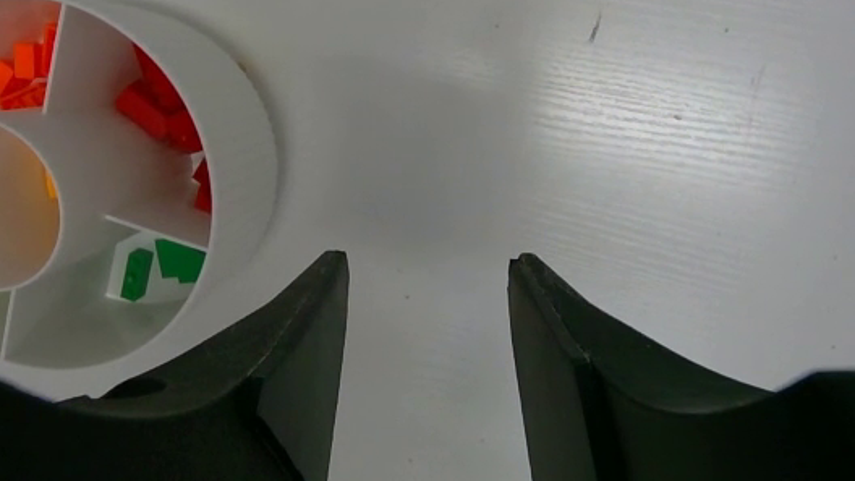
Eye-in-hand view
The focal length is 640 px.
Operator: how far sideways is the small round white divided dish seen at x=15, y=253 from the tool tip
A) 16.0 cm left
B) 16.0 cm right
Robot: A)
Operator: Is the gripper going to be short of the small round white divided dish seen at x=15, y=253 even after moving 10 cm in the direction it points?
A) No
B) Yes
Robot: A)
